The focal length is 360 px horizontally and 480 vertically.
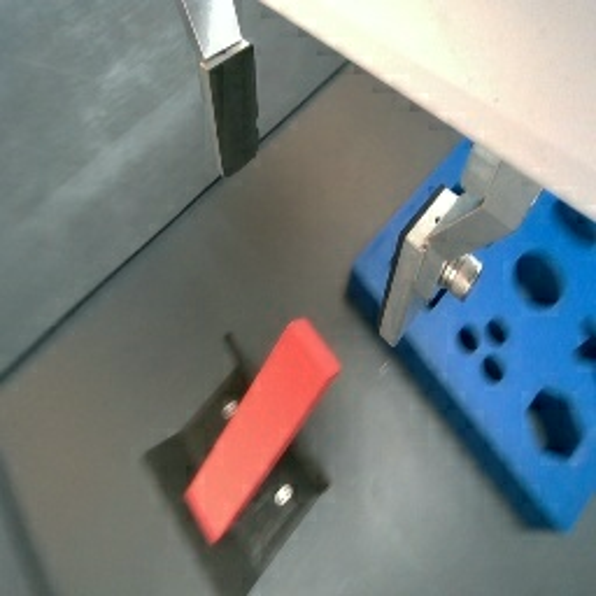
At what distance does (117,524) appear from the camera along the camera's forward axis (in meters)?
0.326

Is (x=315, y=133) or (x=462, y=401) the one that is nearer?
(x=462, y=401)

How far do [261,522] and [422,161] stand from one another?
344 millimetres

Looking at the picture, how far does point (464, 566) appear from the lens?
12.12 inches

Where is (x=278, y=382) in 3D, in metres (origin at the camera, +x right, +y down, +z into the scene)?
(-0.009, 0.046, 0.261)

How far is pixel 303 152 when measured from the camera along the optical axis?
439 mm

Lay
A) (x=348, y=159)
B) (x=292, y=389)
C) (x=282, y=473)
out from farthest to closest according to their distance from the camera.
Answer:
1. (x=348, y=159)
2. (x=282, y=473)
3. (x=292, y=389)

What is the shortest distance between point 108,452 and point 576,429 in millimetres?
412

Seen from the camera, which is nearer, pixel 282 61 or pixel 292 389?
pixel 292 389

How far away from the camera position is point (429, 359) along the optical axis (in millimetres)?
310

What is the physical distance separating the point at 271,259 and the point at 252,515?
19.3 cm

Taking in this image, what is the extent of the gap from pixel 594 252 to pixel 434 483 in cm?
22.0

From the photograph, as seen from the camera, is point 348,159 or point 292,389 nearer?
point 292,389

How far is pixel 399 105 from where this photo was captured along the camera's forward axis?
0.456 meters

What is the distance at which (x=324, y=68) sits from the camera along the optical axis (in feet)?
1.524

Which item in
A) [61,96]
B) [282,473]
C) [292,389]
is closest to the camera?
[292,389]

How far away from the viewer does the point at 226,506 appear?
28.5 centimetres

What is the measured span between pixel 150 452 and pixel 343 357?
190 millimetres

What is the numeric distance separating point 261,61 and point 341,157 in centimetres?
12.6

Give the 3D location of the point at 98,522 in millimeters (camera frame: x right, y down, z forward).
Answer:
(-175, 153, 327)

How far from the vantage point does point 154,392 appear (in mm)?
360

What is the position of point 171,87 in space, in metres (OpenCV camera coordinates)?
(-0.129, -0.170, 0.388)

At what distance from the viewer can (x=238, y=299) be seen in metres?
0.386
